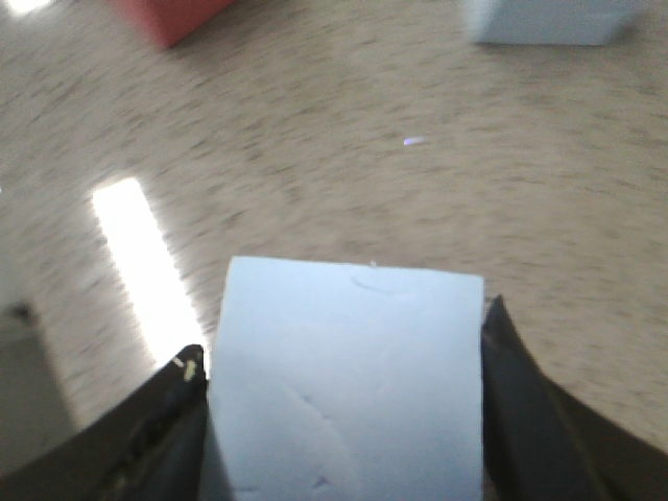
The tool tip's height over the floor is seven centimetres.
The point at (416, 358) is seven centimetres above the floor.
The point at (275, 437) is seven centimetres above the floor.
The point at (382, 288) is seven centimetres above the floor.
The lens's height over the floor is nineteen centimetres.
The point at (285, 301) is seven centimetres above the floor.
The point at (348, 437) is seven centimetres above the floor.
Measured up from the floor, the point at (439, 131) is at zero centimetres.
